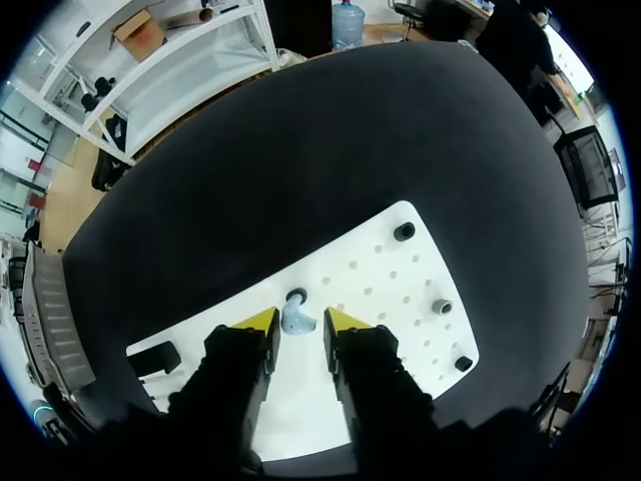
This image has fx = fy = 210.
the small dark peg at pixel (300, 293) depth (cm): 12.6
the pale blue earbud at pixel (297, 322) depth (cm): 9.7
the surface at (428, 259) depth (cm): 13.2
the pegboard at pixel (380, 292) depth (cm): 13.0
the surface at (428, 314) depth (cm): 12.5
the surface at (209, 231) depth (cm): 15.0
